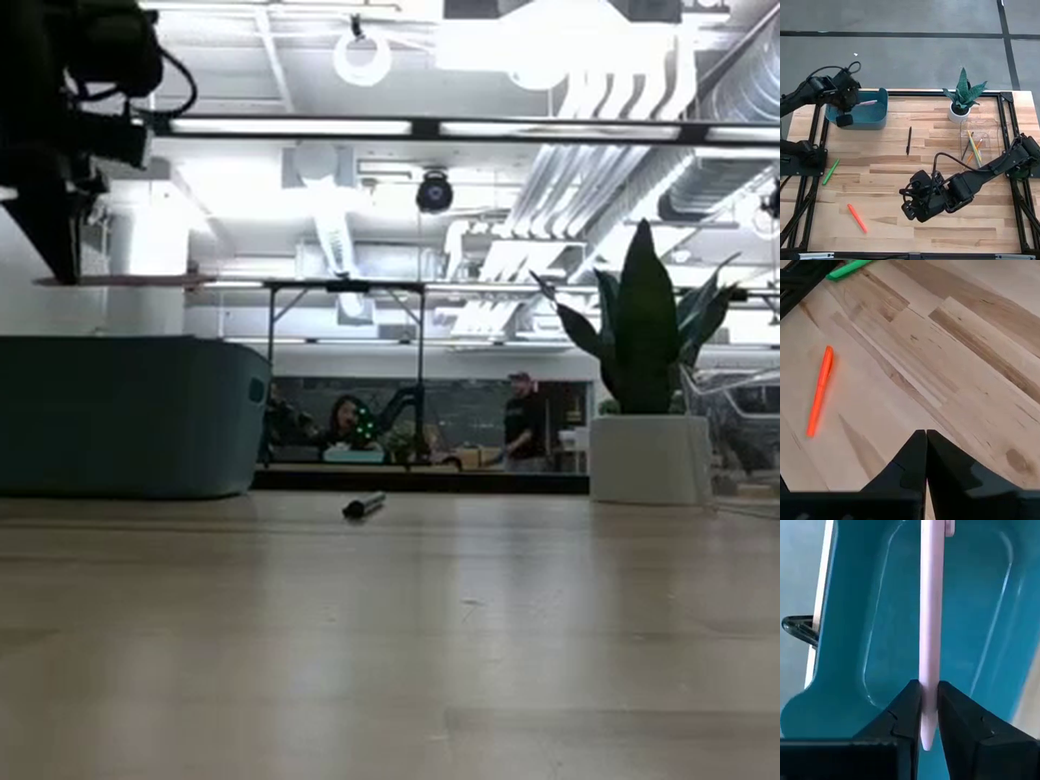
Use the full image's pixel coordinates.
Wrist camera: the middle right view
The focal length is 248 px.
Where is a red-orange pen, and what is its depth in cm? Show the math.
Location: (820, 390)
Edges: (810, 436), (832, 347)
Size in the image = √((832 − 810)² + (436 − 347)²) = 92 px
Actual size ≈ 13.9 cm
Depth = focal length × actual size / size in the image = 248 × 13.9 / 92 = 37.5 cm
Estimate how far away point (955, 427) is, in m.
0.307
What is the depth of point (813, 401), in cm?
38.2
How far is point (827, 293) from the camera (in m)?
0.444
